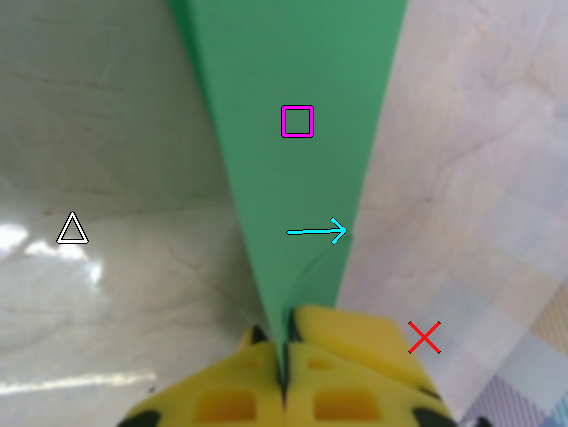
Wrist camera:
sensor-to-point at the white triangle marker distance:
10.1 centimeters
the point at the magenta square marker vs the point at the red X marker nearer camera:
the point at the magenta square marker
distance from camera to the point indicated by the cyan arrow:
16.8 centimeters
